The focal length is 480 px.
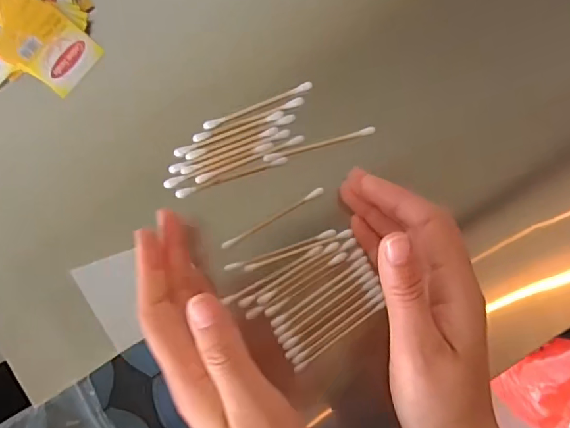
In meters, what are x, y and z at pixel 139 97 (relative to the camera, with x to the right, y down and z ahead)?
(-0.177, -0.142, 0.589)

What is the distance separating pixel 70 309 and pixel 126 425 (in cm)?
7.7

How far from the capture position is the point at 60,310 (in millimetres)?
294

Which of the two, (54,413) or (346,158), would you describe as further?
(346,158)

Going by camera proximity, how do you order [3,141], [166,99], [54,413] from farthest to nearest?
[166,99], [3,141], [54,413]

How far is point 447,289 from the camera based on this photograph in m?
0.228

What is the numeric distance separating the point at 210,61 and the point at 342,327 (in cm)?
45.3

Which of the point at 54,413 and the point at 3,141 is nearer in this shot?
the point at 54,413

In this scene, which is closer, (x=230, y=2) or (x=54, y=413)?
(x=54, y=413)

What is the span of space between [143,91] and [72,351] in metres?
0.383

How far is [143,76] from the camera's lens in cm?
58.9

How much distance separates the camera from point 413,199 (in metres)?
0.247

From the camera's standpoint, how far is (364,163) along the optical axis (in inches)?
25.14

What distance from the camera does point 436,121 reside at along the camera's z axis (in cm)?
59.9

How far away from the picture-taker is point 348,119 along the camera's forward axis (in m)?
0.637

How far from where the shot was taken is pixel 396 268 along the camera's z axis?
221mm

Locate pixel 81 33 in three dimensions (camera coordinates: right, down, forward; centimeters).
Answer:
(-12.7, -11.2, 30.1)

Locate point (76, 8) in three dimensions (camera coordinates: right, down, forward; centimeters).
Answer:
(-13.0, -12.7, 30.0)

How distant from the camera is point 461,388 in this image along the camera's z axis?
0.705 feet

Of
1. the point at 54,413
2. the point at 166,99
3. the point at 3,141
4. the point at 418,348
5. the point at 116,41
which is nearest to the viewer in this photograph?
the point at 418,348

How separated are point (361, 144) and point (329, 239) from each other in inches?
14.33

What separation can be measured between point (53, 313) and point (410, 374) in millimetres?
211
